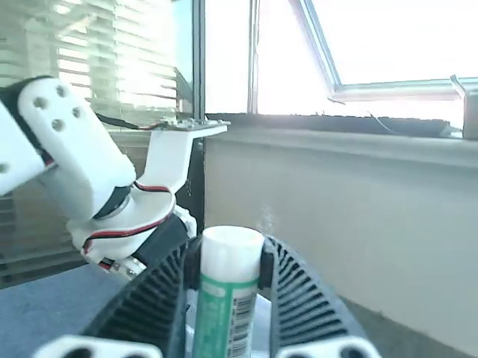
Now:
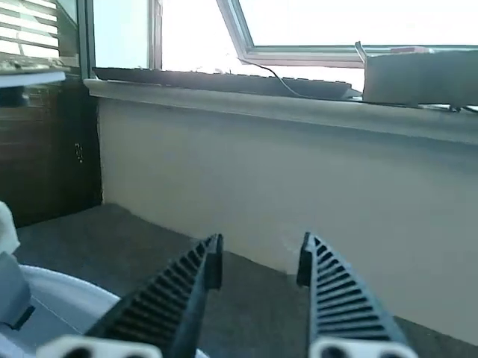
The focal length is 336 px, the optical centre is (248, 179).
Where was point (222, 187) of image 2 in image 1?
[316, 219]
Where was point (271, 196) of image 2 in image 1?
[366, 229]
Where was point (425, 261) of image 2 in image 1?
out of view
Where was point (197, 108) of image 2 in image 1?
[295, 146]
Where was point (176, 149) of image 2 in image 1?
[273, 183]
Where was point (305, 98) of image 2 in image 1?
[402, 136]
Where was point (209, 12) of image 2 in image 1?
[301, 59]
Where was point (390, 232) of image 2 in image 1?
out of view
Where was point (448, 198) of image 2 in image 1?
out of view
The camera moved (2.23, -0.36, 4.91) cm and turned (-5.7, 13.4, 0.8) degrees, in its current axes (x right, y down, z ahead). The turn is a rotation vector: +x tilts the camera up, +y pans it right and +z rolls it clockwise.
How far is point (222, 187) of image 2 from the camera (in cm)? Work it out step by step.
In image 1: (316, 219)
Lens distortion: small
Without the rotation = (316, 219) rotated by (5.7, -13.4, -0.8) degrees = (237, 184)
Shift in x = 237 - 222 = 15 px
Pixels from centre = 237 - 248 = -11 px
Depth = (focal length * move right - pixels from centre * move ahead) / shift = (336 * 2.23 - (-11) * 4.91) / 15 = (749.28 - (-54.01)) / 15 = 803.29 / 15 = 53.6 cm
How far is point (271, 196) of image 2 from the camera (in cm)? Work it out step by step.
In image 1: (366, 229)
Lens distortion: small
Without the rotation = (366, 229) rotated by (5.7, -13.4, -0.8) degrees = (283, 192)
Shift in x = 283 - 271 = 12 px
Pixels from centre = 283 - 248 = 35 px
Depth = (focal length * move right - pixels from centre * move ahead) / shift = (336 * 2.23 - 35 * 4.91) / 12 = (749.28 - 171.85) / 12 = 577.43 / 12 = 48.1 cm
